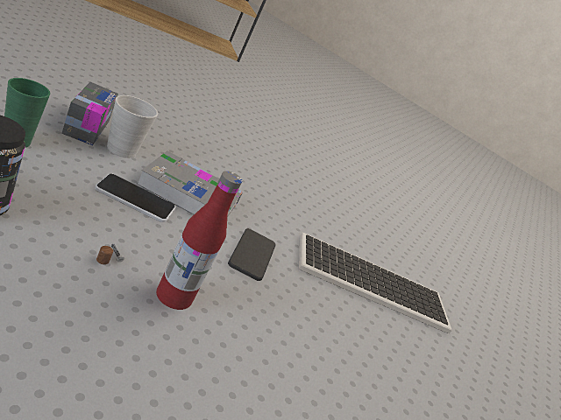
Report the depth difference of point [146, 121] with respect to the bottle at [198, 246]. Measure in inches.
approximately 12.3 inches
Report the depth difference of the phone at [252, 255] with respect to point [327, 376]. Measure in inches.
approximately 6.7 inches
From this vantage point, how far off is point [556, 355]? Measure in inches.
approximately 49.1 inches
Looking at this photo, what's the depth of point [91, 104]? Measure in inches.
approximately 41.3 inches
